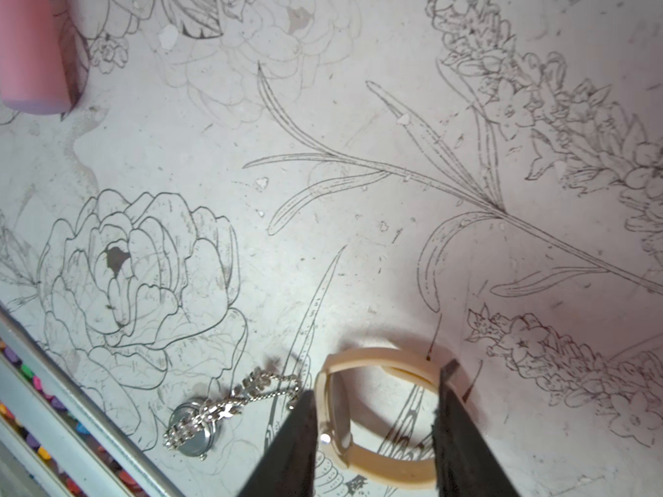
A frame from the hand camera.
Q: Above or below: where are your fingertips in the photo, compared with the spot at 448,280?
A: Below.
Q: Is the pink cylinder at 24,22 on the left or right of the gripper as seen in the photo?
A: Left.
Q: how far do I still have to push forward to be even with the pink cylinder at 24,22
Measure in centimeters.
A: Approximately 12.1 cm.
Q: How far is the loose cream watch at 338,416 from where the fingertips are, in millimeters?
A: Approximately 62 mm.
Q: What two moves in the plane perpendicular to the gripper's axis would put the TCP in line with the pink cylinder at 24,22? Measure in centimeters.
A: Left: 17.3 cm; up: 9.8 cm.
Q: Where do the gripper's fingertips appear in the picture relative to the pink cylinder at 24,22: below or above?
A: Below.
